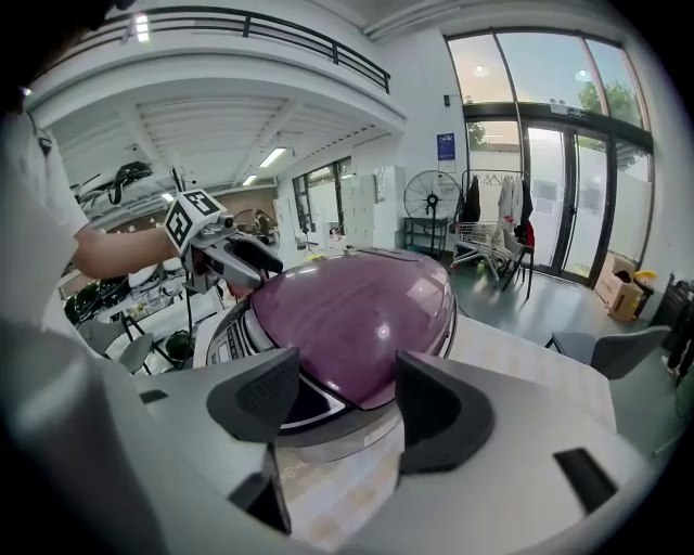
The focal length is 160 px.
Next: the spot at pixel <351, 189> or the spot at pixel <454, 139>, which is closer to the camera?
The spot at pixel <454, 139>
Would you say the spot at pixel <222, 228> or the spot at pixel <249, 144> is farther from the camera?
The spot at pixel <249, 144>
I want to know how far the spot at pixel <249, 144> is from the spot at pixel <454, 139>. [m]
3.88 m
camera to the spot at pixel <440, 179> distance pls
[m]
2.34 m
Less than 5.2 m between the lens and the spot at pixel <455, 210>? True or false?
True
